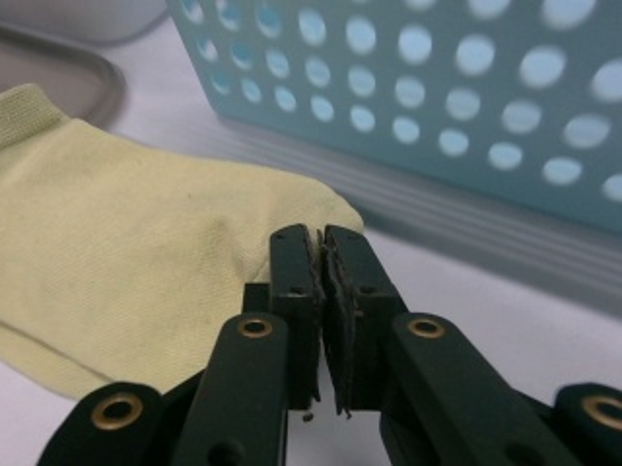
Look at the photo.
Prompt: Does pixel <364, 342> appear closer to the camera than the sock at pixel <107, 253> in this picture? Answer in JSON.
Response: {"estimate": true}

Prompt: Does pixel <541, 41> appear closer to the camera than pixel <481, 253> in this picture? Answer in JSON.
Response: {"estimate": true}

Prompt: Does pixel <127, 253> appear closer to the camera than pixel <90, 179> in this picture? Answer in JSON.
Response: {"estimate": true}

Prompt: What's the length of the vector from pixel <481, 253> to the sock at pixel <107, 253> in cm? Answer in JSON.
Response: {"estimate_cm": 11.4}

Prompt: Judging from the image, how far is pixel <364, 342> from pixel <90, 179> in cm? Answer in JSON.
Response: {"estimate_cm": 12.4}

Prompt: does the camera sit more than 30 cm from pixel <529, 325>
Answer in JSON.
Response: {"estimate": false}

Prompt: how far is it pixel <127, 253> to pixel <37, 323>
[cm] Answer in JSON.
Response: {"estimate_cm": 3.4}

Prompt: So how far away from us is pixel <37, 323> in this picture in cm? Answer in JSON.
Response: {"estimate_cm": 11.7}

